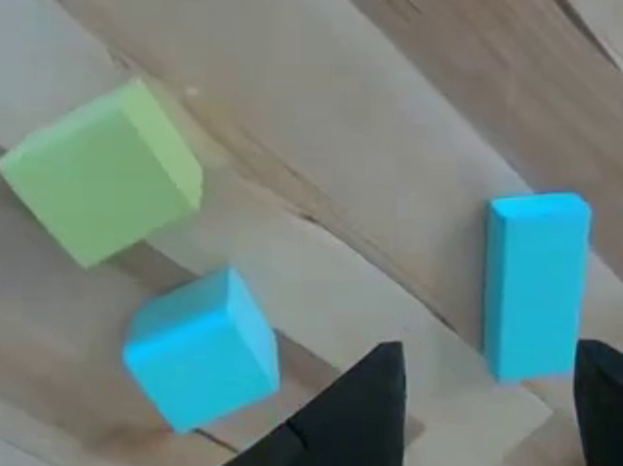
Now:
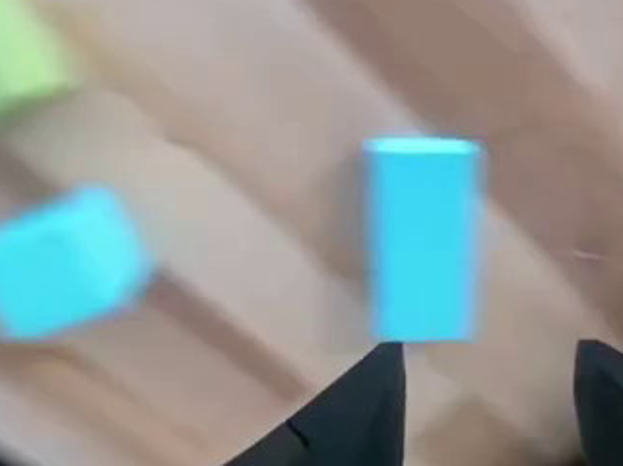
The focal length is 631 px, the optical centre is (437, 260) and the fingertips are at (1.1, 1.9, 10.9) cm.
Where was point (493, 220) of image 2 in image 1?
[592, 263]
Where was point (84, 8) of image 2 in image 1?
[217, 103]
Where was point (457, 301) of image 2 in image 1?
[565, 340]
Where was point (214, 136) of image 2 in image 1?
[340, 212]
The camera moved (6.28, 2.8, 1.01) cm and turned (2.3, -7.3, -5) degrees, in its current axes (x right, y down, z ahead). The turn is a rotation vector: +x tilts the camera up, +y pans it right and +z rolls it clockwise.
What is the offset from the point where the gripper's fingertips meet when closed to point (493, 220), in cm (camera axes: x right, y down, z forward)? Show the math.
Match in image 1: (592, 263)
Lens distortion: small
Without the rotation = (592, 263) rotated by (-2.3, 7.3, 5) degrees = (679, 307)
Shift in x = 679 − 493 = 186 px
Pixels from centre = 679 − 437 = 242 px
Depth = (focal length × move right − pixels from centre × move ahead) ÷ shift = (631 × 6.28 − 242 × 1.01) ÷ 186 = (3962.68 − 244.42) ÷ 186 = 3718.26 ÷ 186 = 20.0 cm
Right of the camera = (x − centre x) × depth ÷ focal length = (493 − 437) × 20.0 ÷ 631 = 1.8 cm
Down from the camera = (y − centre y) × depth ÷ focal length = (220 − 260) × 20.0 ÷ 631 = -1.3 cm
From the fingertips = (right, down, depth) − fingertips = (1.8, -1.3, 20.0) − (1.1, 1.9, 10.9) = (0.7, -3.2, 9.1) cm
Between the fingers? no
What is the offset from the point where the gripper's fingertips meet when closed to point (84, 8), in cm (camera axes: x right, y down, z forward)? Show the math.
Match in image 1: (217, 103)
Lens distortion: small
Without the rotation = (217, 103) rotated by (-2.3, 7.3, 5) degrees = (318, 120)
Shift in x = 318 − 84 = 234 px
Pixels from centre = 318 − 437 = -119 px
Depth = (focal length × move right − pixels from centre × move ahead) ÷ shift = (631 × 6.28 − (-119) × 1.01) ÷ 234 = (3962.68 − (-120.19)) ÷ 234 = 4082.87 ÷ 234 = 17.4 cm
Right of the camera ≈ -9.9 cm
Down from the camera ≈ -7.0 cm
From the fingertips = (right, down, depth) − fingertips = (-9.9, -7.0, 17.4) − (1.1, 1.9, 10.9) = (-11.0, -8.9, 6.5) cm
Between the fingers? no
